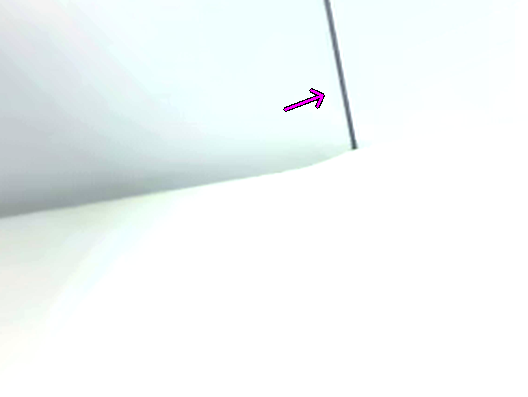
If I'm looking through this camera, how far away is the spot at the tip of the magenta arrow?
83.0 centimeters
